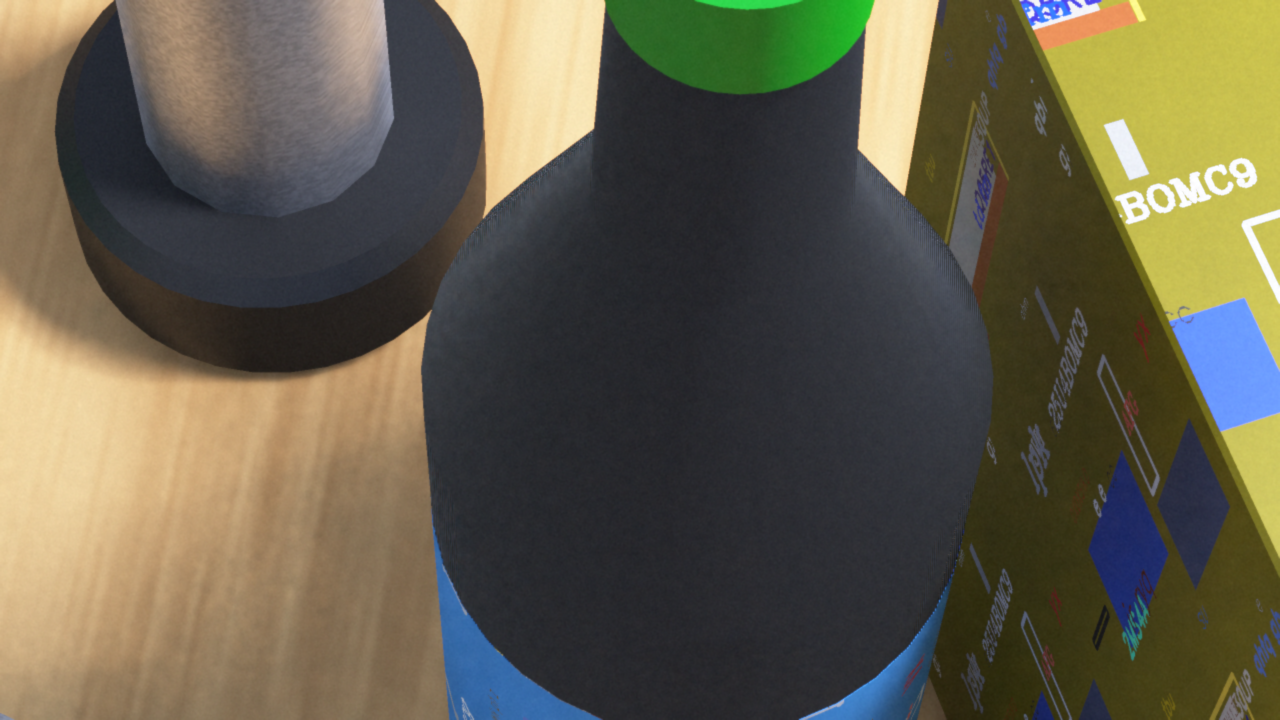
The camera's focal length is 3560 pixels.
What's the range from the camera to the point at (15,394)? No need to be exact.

675 mm.

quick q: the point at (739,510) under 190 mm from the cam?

No.

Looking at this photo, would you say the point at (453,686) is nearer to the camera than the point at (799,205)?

No.

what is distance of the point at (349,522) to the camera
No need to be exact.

664 mm.

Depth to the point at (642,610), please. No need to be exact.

453 mm.

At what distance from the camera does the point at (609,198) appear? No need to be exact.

413 mm.

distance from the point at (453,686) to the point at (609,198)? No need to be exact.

146 mm.

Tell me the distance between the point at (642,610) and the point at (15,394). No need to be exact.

252 mm.

